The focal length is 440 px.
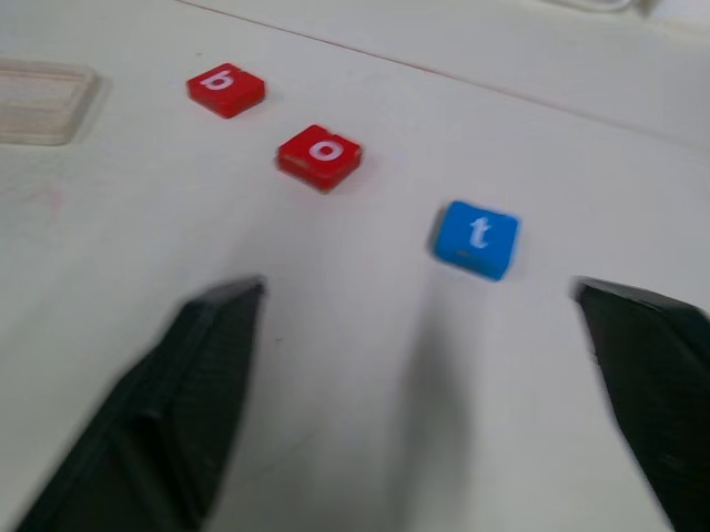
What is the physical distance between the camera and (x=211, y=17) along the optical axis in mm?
340

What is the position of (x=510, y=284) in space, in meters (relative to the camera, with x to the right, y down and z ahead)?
(0.074, 0.009, 0.202)

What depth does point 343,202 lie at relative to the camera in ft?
0.730

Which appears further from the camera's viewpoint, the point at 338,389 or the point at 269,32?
the point at 269,32

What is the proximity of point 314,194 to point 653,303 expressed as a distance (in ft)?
0.556

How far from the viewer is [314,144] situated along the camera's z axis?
0.738 ft

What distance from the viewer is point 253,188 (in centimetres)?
22.0

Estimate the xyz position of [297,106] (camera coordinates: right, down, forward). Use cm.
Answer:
(-3.3, -9.9, 27.2)

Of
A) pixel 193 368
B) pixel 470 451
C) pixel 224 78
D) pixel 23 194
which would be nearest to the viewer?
pixel 193 368

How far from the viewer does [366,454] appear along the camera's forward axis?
14.2 centimetres

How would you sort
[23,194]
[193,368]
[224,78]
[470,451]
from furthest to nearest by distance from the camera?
[224,78] → [23,194] → [470,451] → [193,368]

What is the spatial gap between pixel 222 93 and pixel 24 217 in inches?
4.75

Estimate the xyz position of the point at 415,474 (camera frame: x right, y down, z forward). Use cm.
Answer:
(2.1, 6.7, 14.0)

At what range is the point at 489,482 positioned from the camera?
0.462 ft

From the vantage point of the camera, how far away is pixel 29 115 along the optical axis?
0.231 metres

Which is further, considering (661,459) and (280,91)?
(280,91)

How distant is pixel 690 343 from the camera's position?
0.217ft

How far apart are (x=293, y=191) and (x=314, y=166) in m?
0.018

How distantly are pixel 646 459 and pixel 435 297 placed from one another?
0.118 m

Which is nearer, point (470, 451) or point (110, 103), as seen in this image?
point (470, 451)

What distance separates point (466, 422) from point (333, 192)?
5.04 inches

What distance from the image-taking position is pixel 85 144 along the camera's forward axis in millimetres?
223
